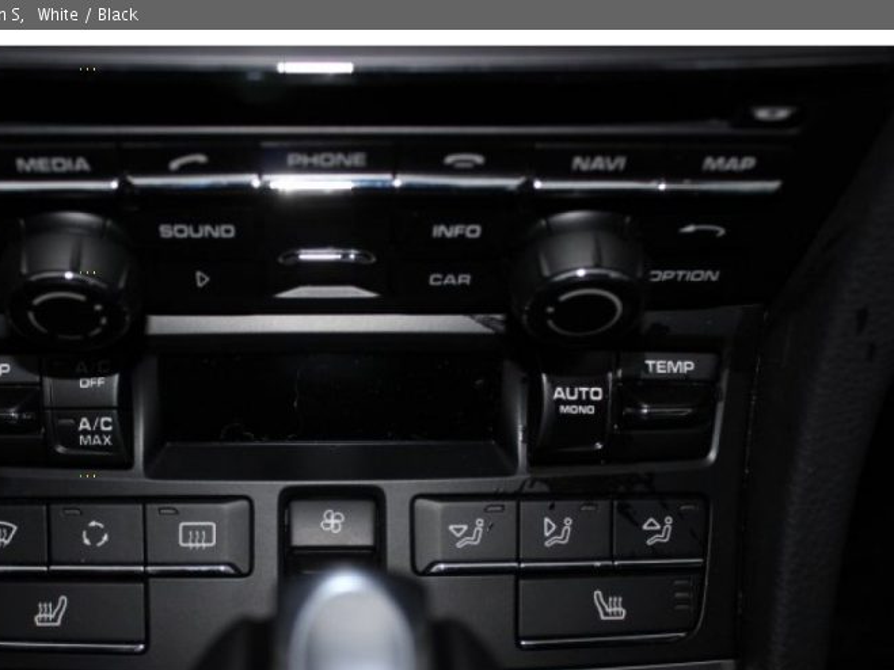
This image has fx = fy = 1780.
how far away is the heated seat button @ (53, 613) from the silver trim strip @ (324, 324)
[centimeters] Digits only. Answer: 9
Give me the range from the camera to the silver trim strip @ (324, 324). [centimeters] Digits only. Answer: 41
does the heated seat button @ (53, 613) exceed 20 cm in distance from the camera Answer: yes
Depth of point (38, 328) from the viewer, in centimeters? Digits only. Answer: 38
Estimate how far from the lens point (833, 141) is. [centimeters] Digits only. Answer: 37
What distance separates point (771, 94) from the camera, in centimeters? Digits only. Answer: 36
Please tell me the depth of point (196, 82) as seen from the camera. [centimeters] Digits only. Answer: 35
